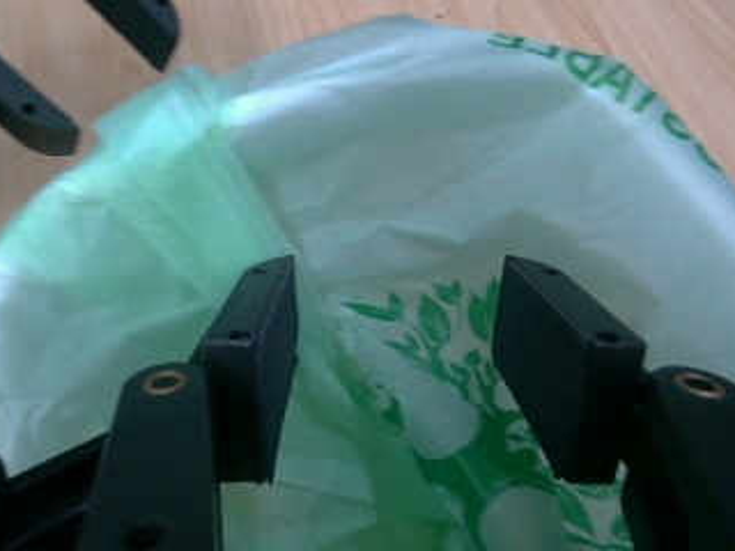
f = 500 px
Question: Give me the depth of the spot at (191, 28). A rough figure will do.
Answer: approximately 297 millimetres

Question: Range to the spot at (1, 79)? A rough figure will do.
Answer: approximately 120 millimetres

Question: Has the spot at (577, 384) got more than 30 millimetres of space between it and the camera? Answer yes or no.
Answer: yes

